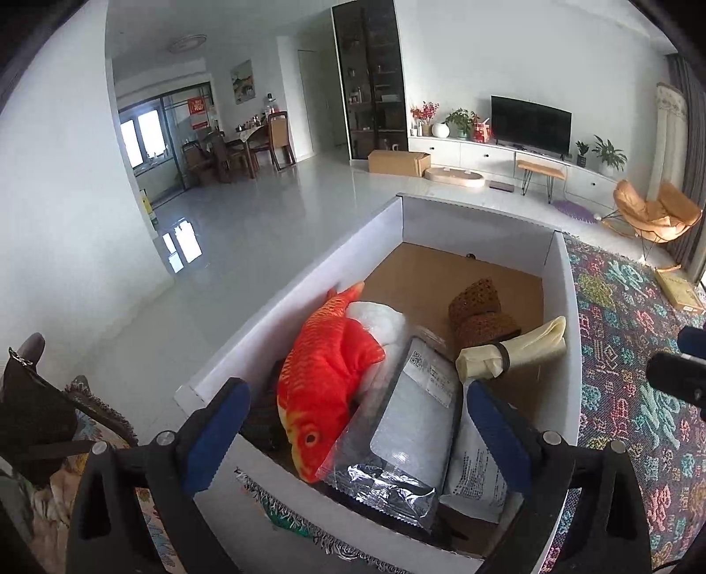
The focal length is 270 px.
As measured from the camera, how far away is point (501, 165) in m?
2.27

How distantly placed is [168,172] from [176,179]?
0.690 feet

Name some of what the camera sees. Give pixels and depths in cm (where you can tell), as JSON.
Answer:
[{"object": "white box", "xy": [572, 324], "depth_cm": 21.6}, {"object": "clear pouch", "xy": [415, 424]}]

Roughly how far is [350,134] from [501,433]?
12.027 feet

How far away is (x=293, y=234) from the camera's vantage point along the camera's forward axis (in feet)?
6.14

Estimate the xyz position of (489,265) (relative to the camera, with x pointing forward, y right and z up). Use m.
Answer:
(0.460, 0.245, 0.071)

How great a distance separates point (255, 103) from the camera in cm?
331.4

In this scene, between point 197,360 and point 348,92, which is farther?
point 348,92

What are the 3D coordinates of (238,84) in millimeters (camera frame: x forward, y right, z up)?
(3166, -2020, 3735)

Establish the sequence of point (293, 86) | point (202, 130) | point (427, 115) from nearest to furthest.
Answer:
point (427, 115)
point (293, 86)
point (202, 130)

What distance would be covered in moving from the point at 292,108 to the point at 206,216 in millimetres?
2246

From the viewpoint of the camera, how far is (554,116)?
5.532 ft

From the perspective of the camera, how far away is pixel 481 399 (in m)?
0.09

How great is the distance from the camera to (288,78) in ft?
9.65

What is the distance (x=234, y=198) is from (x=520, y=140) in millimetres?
3269

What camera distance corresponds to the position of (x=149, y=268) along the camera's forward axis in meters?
1.29

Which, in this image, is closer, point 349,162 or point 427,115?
point 427,115

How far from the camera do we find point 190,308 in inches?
53.37
